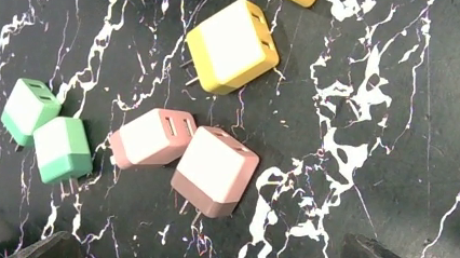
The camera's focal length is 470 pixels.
[request] Suppose the pink plug near (148, 144) and the yellow plug near (231, 44) swapped spots. In the image, which side of the pink plug near (148, 144) would the yellow plug near (231, 44) then be on: right or left?
[reply] left
[request] Which word wrongly describes where the green cube-shaped plastic plug near (30, 107) is relative to the yellow plug near (231, 44), left or right?
[reply] right
[request] If the pink plug near (148, 144) slid into the green cube-shaped plastic plug near (30, 107), which way would the green cube-shaped plastic plug near (30, 107) get knocked from the camera's view, left or right?
[reply] left
